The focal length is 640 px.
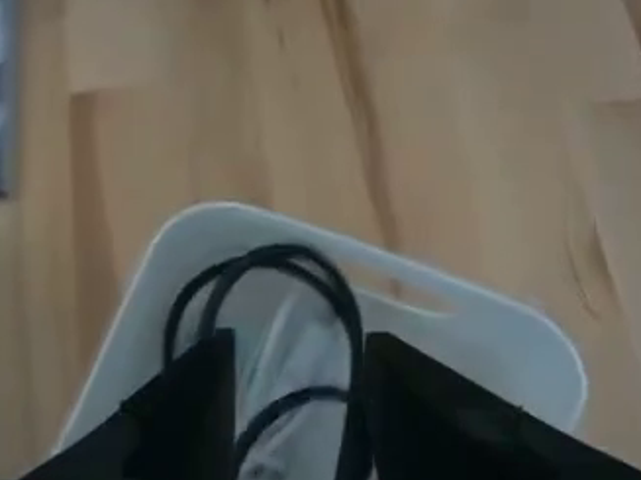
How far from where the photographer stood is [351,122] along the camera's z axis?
1.009ft

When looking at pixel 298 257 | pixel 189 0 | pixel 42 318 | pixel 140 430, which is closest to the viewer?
pixel 140 430

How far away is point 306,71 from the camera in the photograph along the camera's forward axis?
0.316m

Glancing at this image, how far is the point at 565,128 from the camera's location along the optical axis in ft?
1.017

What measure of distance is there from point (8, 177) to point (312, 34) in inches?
6.51

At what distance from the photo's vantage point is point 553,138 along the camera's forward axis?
30.8 cm

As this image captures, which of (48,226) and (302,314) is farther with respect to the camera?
(48,226)

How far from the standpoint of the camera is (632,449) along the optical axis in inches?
10.32

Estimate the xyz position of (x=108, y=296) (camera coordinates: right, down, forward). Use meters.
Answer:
(-0.095, 0.025, 0.274)

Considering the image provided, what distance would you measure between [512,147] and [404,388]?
24.1cm

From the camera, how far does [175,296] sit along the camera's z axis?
8.46 inches

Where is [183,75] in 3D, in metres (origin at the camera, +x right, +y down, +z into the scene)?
(-0.069, -0.082, 0.313)

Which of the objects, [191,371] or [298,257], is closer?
[191,371]

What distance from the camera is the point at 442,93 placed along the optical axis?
31.5cm

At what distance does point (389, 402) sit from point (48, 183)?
0.816ft

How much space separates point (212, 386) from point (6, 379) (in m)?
0.222

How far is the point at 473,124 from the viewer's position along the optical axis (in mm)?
309
